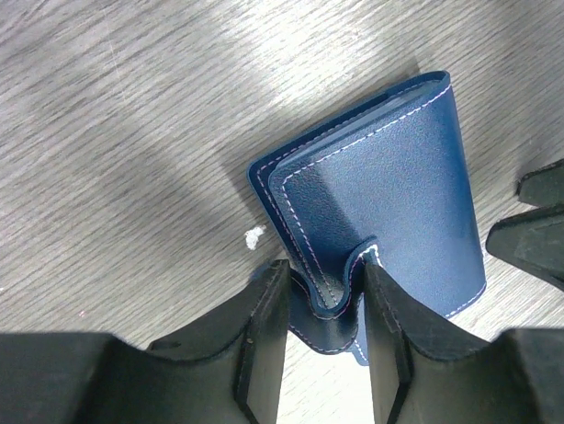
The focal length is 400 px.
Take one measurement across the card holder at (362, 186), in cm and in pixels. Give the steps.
Physical span: about 7.6 cm
Edge pixels: (286, 249), (470, 197)
Span in pixels = sqrt((470 - 286)^2 + (249 - 197)^2) = 191 px
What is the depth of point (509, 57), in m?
0.167
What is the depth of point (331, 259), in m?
0.141
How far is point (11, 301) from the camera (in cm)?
12.4
